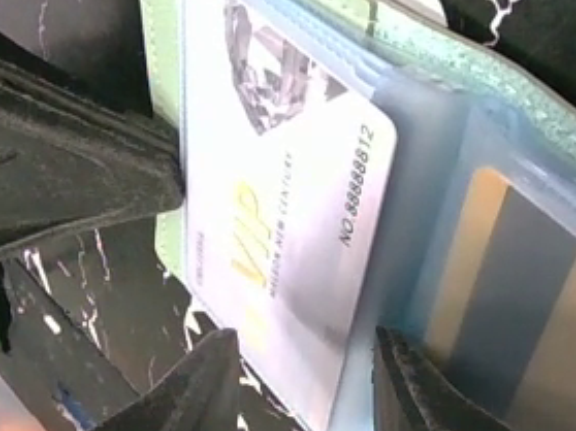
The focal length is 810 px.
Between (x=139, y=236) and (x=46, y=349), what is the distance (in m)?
0.16

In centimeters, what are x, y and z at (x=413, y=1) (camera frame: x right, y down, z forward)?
(1.9, -3.2, 12.0)

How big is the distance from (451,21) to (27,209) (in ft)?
0.35

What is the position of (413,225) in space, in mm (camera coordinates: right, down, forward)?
(20, 2, 126)

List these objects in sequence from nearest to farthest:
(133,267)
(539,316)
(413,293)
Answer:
1. (539,316)
2. (413,293)
3. (133,267)

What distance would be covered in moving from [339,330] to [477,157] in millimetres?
48

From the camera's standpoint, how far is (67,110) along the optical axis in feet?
0.56

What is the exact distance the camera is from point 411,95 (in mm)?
113

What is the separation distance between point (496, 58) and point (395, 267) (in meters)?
0.04

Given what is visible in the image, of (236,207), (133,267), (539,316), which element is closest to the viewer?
(539,316)

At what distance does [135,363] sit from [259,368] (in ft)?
0.35

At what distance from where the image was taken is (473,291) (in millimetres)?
124

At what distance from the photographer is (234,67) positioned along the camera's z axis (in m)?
0.14

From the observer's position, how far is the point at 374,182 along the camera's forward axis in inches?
4.82

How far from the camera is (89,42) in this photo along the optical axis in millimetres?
203

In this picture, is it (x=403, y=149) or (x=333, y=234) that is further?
(x=333, y=234)

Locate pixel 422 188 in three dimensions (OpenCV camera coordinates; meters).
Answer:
(0.020, -0.004, 0.121)

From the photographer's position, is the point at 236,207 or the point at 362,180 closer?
the point at 362,180

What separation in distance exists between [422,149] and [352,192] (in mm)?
16

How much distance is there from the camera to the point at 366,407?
0.16 m

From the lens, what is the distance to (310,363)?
0.16 meters

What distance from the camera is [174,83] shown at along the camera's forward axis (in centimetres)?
16.7

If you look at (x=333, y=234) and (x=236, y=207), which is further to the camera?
(x=236, y=207)
